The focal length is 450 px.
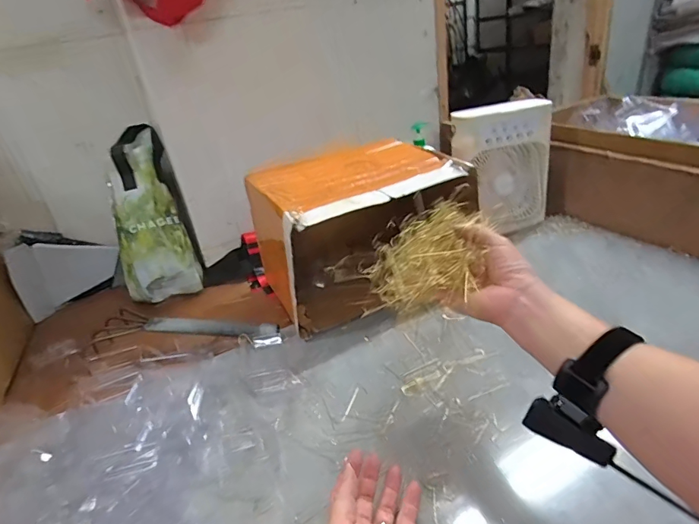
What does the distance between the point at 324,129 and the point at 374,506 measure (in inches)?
34.75

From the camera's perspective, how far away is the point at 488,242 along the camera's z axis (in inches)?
17.61

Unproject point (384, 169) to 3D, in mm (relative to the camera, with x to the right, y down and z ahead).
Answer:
(60, -158, 762)

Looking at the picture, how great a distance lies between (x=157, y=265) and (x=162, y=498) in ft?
1.495

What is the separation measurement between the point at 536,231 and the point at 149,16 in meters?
0.823

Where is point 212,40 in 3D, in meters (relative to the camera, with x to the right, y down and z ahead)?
(-0.244, -0.394, 0.792)

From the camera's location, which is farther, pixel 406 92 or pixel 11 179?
pixel 406 92

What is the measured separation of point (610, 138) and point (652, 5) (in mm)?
1122

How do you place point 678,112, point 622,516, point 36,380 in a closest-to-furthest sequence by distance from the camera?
point 622,516
point 36,380
point 678,112

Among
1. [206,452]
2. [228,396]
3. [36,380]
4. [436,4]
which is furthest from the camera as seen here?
[436,4]

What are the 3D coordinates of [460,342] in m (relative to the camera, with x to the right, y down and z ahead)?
(0.152, 0.111, 0.610)

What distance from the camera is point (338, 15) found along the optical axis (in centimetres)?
101.4

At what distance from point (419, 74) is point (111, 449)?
1.076m

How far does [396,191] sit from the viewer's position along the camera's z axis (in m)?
0.699

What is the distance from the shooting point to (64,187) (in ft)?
2.869

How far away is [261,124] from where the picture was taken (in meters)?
0.953

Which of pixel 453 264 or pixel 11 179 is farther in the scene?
pixel 11 179

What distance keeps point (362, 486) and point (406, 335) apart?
0.265 m

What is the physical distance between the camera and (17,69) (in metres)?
0.770

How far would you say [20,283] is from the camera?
829 millimetres

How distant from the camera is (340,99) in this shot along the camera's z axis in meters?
1.091

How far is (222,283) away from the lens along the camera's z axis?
2.965 ft

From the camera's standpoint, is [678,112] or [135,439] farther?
[678,112]
